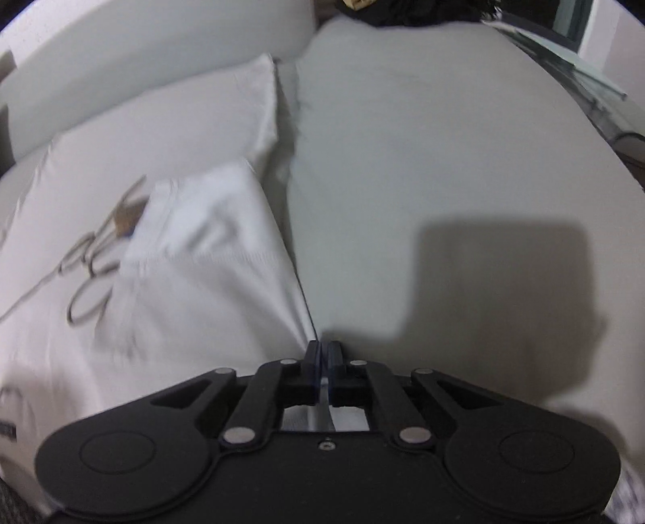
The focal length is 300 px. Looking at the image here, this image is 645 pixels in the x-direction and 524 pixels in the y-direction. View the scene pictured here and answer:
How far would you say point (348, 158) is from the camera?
208mm

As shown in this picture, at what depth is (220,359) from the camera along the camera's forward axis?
0.452ft

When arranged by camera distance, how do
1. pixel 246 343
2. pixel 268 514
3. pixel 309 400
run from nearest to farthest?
pixel 268 514 → pixel 309 400 → pixel 246 343

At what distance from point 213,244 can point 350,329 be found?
0.325ft

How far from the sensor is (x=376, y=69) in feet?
0.798

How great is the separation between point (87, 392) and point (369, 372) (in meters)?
0.171

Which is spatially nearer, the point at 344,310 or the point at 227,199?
the point at 344,310

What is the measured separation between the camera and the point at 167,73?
39.0 centimetres

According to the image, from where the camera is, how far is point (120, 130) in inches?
12.86

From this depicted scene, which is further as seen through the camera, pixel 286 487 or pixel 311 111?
pixel 311 111

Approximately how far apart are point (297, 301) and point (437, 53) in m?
0.274

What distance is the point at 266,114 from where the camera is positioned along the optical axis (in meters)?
0.285

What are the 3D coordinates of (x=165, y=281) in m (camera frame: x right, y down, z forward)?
(-0.098, 0.000, 0.162)

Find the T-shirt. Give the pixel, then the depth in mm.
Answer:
(169,323), 149 mm

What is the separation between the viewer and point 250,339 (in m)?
0.144

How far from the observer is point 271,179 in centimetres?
22.8

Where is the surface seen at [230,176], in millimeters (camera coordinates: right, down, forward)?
(-75, -81, 213)

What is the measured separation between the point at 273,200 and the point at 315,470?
195mm
